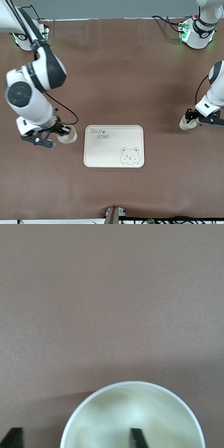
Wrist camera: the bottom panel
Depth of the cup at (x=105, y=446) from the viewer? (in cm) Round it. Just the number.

20

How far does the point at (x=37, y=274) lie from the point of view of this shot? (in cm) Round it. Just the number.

22

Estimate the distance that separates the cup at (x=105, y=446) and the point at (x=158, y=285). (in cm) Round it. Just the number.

15

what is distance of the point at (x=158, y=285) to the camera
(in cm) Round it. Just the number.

23

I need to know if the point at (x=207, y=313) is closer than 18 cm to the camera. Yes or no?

no

